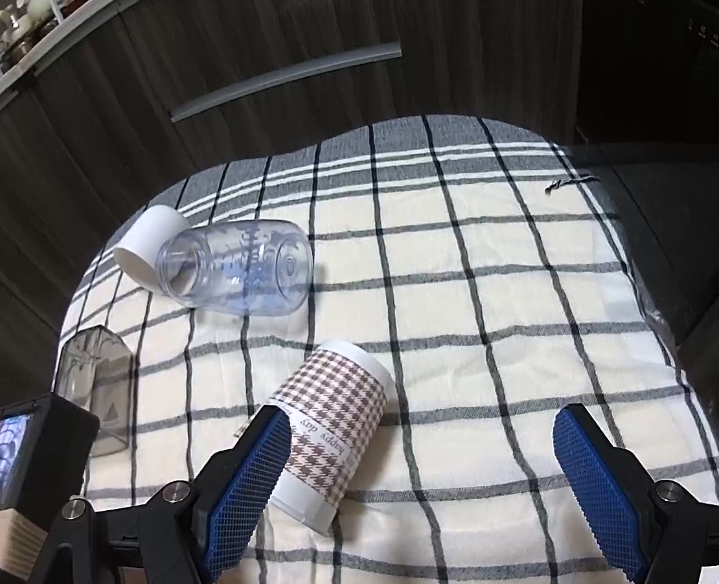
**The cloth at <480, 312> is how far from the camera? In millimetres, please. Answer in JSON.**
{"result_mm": 259}

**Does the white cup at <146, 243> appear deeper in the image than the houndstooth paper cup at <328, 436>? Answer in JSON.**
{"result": true}

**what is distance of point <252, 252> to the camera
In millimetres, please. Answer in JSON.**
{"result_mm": 256}

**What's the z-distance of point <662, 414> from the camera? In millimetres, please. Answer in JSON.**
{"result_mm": 180}

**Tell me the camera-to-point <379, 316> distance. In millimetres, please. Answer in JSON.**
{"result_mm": 280}

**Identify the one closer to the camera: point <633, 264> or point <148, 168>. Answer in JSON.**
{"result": "point <633, 264>"}

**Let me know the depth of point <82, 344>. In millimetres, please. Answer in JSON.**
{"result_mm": 277}

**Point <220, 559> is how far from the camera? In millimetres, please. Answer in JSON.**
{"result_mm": 68}

